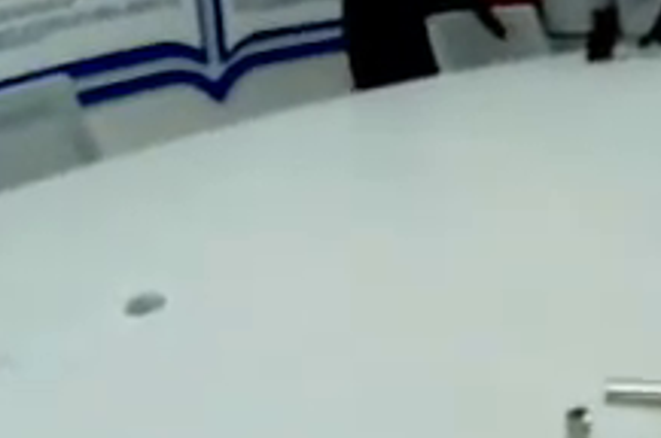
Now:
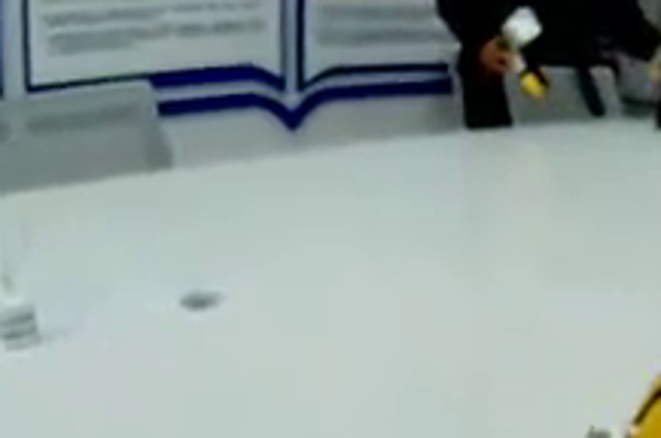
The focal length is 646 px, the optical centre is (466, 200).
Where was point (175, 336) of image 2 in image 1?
[123, 346]
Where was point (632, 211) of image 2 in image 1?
[574, 153]
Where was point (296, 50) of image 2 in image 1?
[215, 20]
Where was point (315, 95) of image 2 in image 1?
[238, 64]
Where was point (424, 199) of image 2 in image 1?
[361, 163]
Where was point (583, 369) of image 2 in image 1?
[547, 332]
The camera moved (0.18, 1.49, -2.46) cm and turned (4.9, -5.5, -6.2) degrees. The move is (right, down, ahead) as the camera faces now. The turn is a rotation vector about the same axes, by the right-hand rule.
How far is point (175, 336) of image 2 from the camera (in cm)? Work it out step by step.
Match in image 1: (123, 346)
Lens distortion: too large to triangulate
Depth by eye ≈ 47.3 cm
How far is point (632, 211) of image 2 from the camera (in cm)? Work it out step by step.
Match in image 1: (574, 153)
Lens distortion: small
Without the rotation = (574, 153) rotated by (-4.9, 5.5, 6.2) degrees = (640, 223)
Parallax in y = 223 - 211 = 12 px
Pixels from centre = 223 - 200 = 23 px
Depth = (focal length × move down - pixels from centre × move ahead) / parallax = (646 × 1.49 - 23 × (-2.46)) / 12 = (962.54 - (-56.58)) / 12 = 1019.12 / 12 = 84.9 cm
